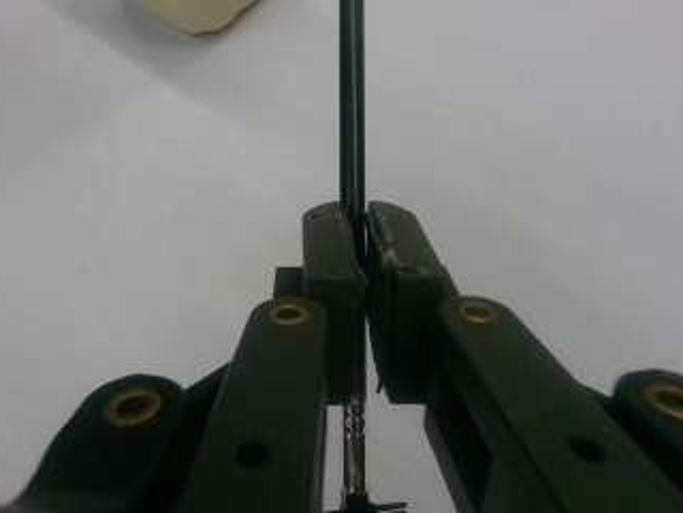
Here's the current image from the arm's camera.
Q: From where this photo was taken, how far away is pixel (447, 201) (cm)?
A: around 22.1 centimetres
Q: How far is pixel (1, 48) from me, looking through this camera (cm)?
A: around 25.1 centimetres
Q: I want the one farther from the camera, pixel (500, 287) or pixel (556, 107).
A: pixel (556, 107)
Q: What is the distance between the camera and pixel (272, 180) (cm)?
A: around 22.3 centimetres
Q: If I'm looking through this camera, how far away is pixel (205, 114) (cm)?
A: around 23.7 centimetres
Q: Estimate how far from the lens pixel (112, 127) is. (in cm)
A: around 23.2 centimetres
